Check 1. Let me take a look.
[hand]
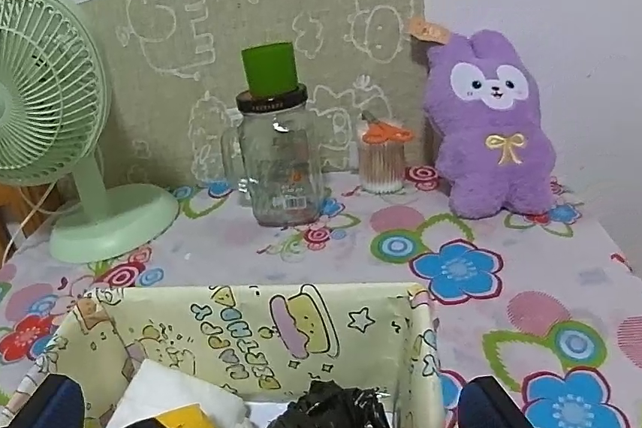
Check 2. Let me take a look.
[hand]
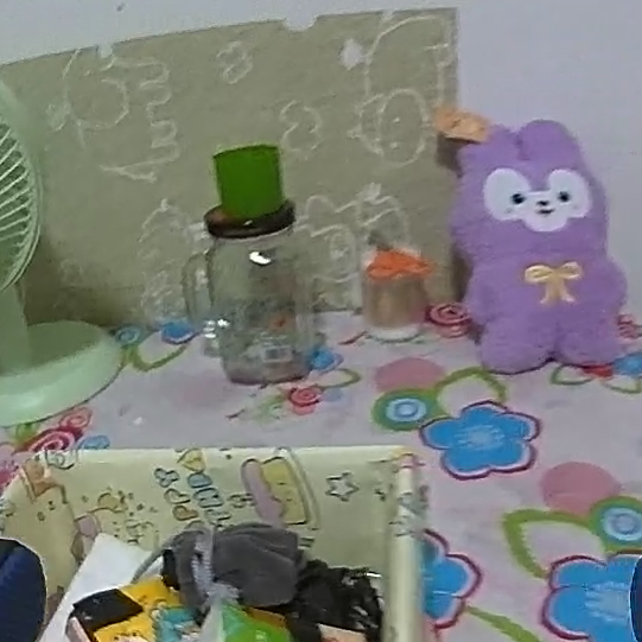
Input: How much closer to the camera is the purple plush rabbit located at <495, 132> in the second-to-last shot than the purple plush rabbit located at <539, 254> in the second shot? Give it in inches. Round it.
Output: 6 inches
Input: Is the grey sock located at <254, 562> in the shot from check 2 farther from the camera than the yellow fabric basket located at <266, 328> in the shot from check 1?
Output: Yes
